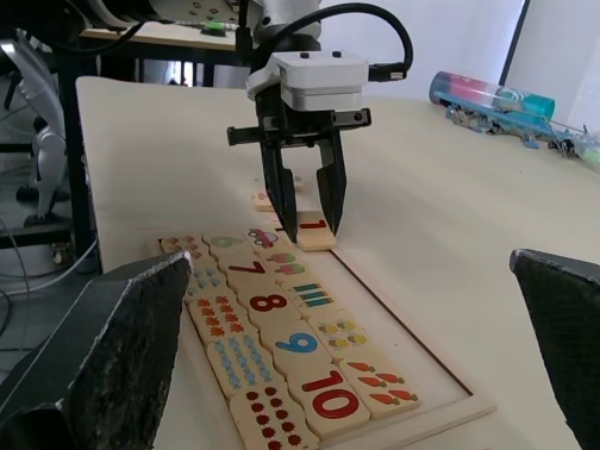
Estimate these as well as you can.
At what distance from the camera does the spot at [249, 408] appear?
0.197 meters
Depth of the spot at [406, 261] from the viewer?
0.341 meters
What's the camera's distance to the spot at [43, 362]?
0.060 meters
Tell me by how much the spot at [489, 22] is farther from the camera than the spot at [212, 270].
0.794 meters
Estimate how far the spot at [43, 362] lies from the spot at [249, 188] in the physical scene.
0.368 meters
Depth reading at the spot at [517, 229]?
0.423 meters
How far off is the spot at [249, 188] from whoever took this picture?
0.424 meters
Measure how far the spot at [249, 408] and the spot at [517, 229] are from each other.
0.326 meters
